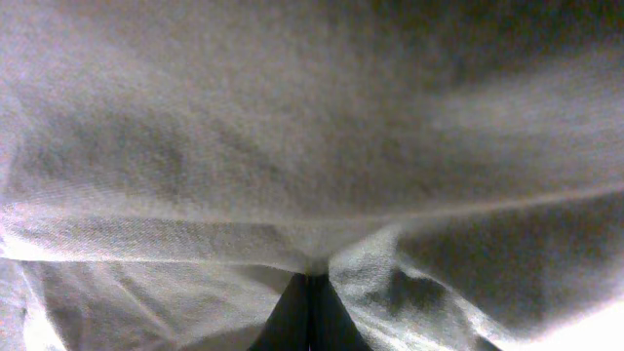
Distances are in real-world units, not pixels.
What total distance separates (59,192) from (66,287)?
0.055 metres

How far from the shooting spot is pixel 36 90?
0.087 meters

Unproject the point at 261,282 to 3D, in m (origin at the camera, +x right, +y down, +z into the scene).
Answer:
(-0.016, 0.037, 0.108)

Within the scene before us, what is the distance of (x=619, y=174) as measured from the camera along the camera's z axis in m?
0.068

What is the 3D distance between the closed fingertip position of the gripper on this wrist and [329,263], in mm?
10

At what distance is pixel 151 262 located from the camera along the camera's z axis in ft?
0.362

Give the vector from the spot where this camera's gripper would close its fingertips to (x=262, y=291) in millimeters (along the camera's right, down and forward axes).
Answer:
(-16, 6, 15)

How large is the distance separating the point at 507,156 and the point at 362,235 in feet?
0.137

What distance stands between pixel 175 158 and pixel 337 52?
0.177ft

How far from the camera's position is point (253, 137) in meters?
0.082

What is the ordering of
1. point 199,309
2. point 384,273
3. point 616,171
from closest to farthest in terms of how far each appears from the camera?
point 616,171
point 384,273
point 199,309

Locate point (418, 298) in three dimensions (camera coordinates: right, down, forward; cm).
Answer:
(3.2, 3.6, 9.2)

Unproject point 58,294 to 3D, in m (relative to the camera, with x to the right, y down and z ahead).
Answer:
(-0.105, 0.050, 0.130)

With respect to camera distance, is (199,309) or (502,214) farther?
(199,309)

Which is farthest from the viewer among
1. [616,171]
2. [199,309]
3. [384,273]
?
[199,309]

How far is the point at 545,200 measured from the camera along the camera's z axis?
0.077 metres

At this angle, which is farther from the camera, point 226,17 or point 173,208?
point 173,208

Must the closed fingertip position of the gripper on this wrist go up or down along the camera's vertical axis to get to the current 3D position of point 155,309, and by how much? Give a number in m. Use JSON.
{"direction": "down", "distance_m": 0.018}

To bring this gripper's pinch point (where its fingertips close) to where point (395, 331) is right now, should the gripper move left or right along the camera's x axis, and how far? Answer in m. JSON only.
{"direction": "right", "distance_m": 0.028}

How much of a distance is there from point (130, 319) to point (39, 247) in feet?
0.145

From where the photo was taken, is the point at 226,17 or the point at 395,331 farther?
the point at 395,331

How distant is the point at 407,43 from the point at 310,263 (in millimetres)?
66

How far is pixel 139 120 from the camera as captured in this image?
3.42 inches

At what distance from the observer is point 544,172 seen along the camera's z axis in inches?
2.89

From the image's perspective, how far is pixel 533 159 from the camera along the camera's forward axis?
0.073 metres

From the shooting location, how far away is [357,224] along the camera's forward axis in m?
0.087

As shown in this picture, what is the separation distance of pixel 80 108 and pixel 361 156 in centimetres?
7.9
